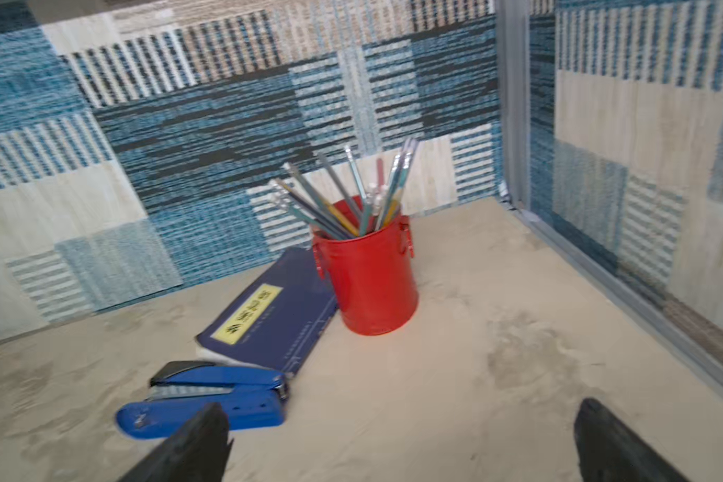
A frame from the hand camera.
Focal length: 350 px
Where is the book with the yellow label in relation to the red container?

It is lying on the surface just to the left of the red container.

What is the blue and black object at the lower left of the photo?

Stapler

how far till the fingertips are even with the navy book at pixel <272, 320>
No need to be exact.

approx. 0.26 metres

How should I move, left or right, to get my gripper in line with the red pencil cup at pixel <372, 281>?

left

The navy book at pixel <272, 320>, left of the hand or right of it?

left

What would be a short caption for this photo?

Stationery on a beige desktop

